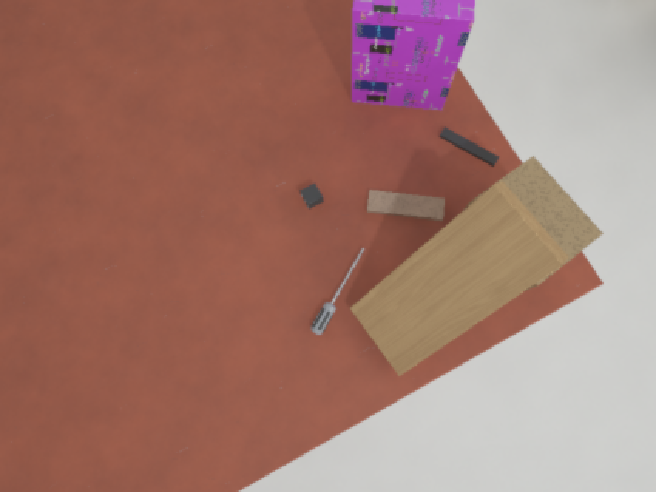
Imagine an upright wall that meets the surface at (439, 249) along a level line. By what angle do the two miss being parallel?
47 deg.
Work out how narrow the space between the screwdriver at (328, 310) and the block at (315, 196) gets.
0.086 metres.
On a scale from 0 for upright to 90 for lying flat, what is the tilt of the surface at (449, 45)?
0 deg.
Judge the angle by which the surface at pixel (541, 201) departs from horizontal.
0 deg.
